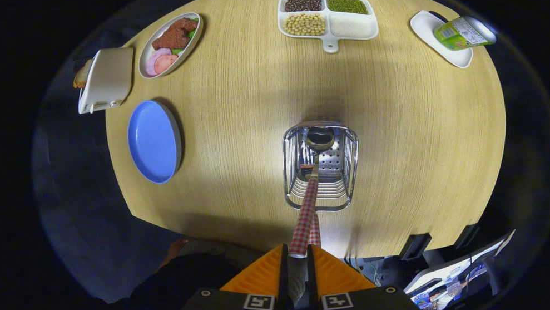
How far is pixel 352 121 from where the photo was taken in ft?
0.802

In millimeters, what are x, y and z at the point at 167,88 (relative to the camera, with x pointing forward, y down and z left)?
(325, -173, 238)

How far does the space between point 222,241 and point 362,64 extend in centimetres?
52.5

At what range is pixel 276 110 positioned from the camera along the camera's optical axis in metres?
0.275

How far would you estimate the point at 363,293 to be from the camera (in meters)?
0.050

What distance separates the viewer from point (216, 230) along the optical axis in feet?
1.316

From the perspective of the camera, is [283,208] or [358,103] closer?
[358,103]

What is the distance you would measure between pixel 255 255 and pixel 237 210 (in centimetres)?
14.4

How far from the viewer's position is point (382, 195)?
25.9cm

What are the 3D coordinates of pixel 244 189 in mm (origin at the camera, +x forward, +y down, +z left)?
(335, 73, 59)

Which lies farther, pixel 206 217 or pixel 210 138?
pixel 206 217

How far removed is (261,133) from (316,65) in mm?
150

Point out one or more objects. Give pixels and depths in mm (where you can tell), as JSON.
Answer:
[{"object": "red-checked handle", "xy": [304, 216]}, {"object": "blue plate", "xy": [154, 141], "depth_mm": 365}, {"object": "shiny spoon bowl", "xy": [320, 138]}, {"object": "green can", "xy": [464, 32]}, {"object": "round wooden table", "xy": [246, 104], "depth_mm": 287}, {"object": "white box", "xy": [107, 79]}]

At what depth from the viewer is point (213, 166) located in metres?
0.341

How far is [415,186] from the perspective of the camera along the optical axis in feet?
0.775

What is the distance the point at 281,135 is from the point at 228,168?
124 mm

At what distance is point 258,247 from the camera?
379 millimetres

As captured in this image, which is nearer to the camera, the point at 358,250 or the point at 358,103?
the point at 358,103
